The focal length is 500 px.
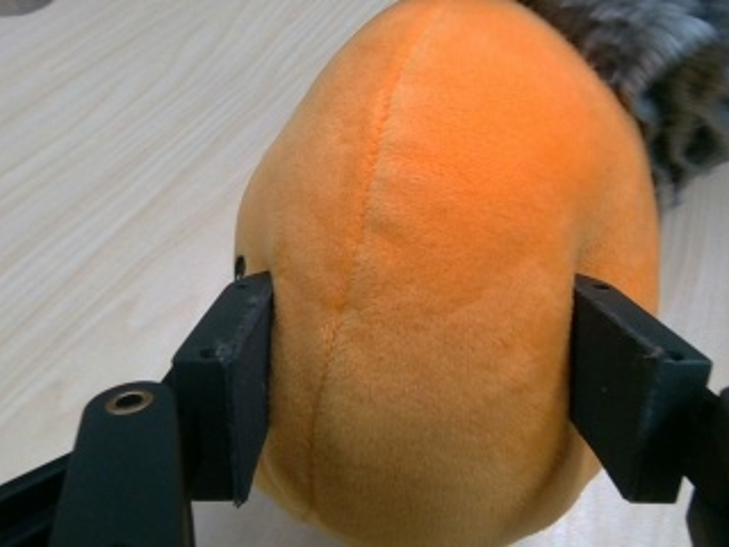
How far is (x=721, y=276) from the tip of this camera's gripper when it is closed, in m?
0.17

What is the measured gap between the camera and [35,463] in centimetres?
16.1

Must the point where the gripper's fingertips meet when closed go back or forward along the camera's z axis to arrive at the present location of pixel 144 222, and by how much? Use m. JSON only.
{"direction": "forward", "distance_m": 0.113}

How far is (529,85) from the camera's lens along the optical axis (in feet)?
0.28

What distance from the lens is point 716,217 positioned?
0.23 m

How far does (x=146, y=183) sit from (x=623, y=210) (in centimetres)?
21.7

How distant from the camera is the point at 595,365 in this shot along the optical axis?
3.08 inches

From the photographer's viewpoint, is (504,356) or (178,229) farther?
(178,229)

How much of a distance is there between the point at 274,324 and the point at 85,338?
139 mm

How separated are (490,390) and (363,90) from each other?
0.05 m

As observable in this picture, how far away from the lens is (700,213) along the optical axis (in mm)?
232

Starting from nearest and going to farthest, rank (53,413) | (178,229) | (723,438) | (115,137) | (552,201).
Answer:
(723,438), (552,201), (53,413), (178,229), (115,137)

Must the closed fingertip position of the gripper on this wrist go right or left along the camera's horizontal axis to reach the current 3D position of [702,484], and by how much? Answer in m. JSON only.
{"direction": "right", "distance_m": 0.032}

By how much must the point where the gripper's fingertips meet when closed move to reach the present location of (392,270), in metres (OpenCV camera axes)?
(-0.007, -0.008, -0.039)

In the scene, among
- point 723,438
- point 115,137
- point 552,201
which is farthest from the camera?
point 115,137

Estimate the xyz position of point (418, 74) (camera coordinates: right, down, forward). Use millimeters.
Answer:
(9, -33, 82)

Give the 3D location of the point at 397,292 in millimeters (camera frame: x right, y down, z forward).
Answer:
(5, 3, 74)

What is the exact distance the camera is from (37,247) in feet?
0.71

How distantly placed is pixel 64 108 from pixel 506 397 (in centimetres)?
30.3

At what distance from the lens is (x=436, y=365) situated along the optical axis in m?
0.07

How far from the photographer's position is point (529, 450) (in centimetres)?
7.8

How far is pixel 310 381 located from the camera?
0.252 ft

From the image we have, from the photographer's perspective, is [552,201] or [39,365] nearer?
[552,201]

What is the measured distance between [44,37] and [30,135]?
0.365 feet

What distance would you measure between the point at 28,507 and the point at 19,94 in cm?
31.4

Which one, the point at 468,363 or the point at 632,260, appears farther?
the point at 632,260

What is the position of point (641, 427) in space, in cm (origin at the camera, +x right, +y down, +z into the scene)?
(3.8, 2.1, 6.7)
